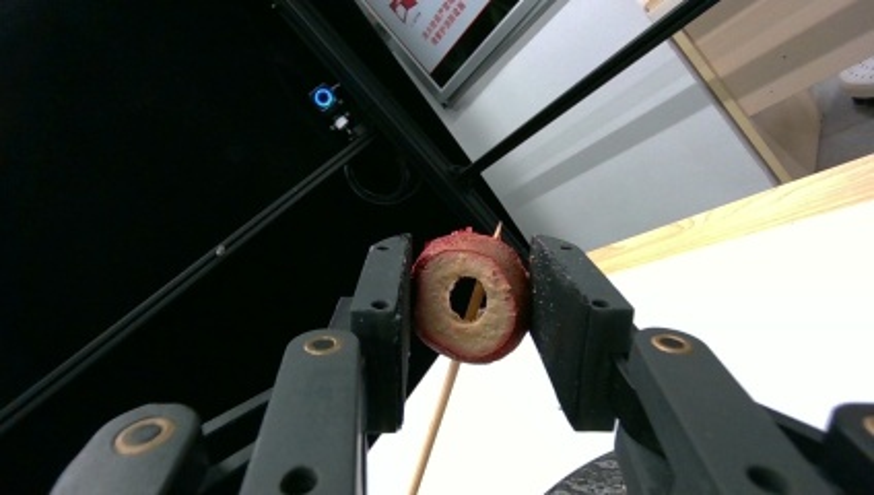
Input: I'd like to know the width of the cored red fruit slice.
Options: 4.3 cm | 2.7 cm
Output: 2.7 cm
